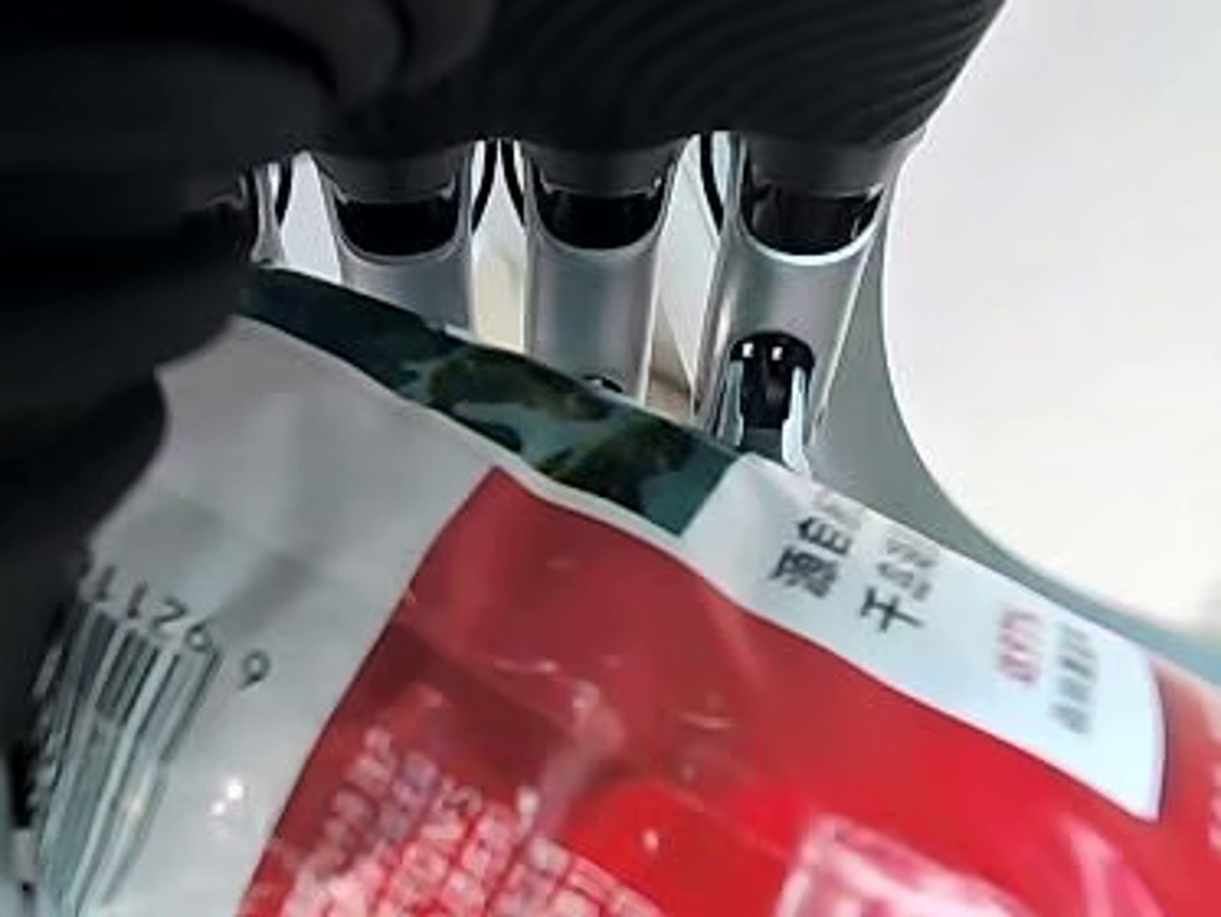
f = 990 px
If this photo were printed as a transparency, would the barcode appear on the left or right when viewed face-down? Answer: right
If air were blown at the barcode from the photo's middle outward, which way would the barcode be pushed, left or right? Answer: left
